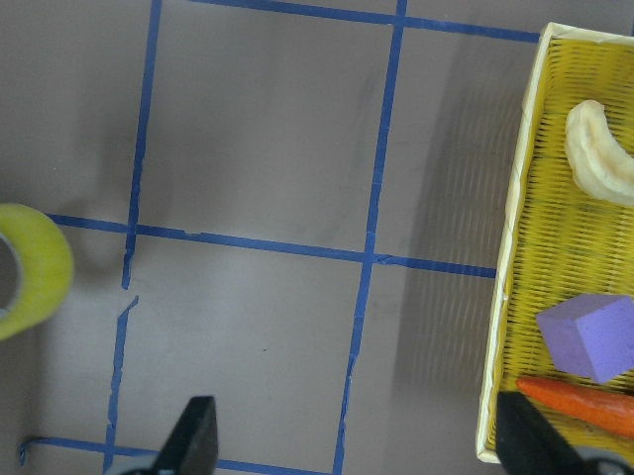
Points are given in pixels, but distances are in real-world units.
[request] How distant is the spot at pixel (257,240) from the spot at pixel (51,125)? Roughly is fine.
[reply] Approximately 24 cm
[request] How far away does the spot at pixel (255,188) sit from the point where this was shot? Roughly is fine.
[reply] Approximately 47 cm
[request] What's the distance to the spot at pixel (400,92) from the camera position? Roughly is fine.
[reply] Approximately 46 cm
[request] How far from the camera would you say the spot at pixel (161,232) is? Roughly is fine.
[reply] Approximately 47 cm
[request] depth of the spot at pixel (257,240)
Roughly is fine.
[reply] Approximately 47 cm
